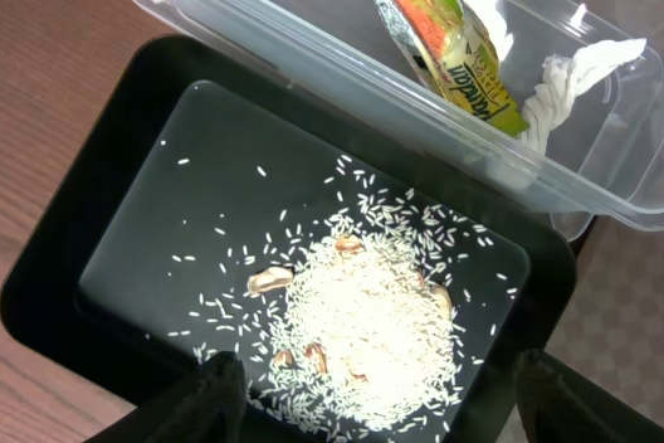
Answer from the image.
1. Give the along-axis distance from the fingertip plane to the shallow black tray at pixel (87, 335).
0.121 metres
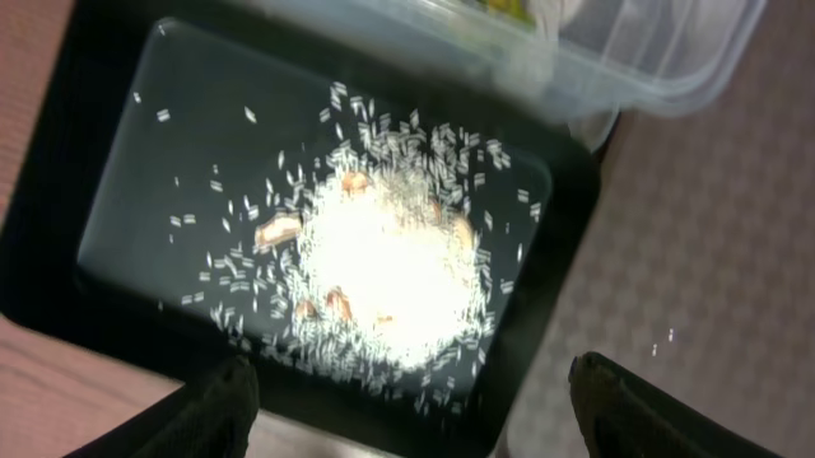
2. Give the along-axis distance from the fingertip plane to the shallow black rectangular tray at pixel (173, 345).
0.115 metres
